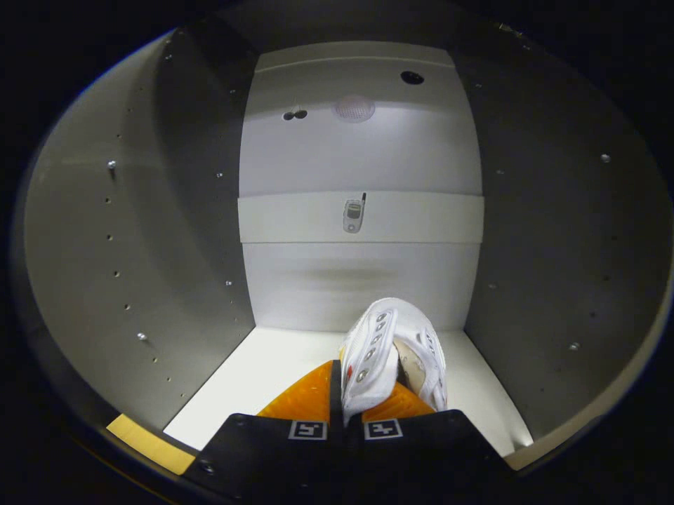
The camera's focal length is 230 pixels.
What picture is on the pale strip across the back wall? It shows a small grey mobile phone with a dark antenna.
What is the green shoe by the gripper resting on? The shoe is white, not green; it's by the white floor.
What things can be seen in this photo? A white shoe, a gripper with orange fingers, and the inside of a cabinet with grey side walls, a pale back and a white floor are in view.
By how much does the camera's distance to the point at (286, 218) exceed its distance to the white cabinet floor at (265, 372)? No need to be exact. 7 centimetres more distance.
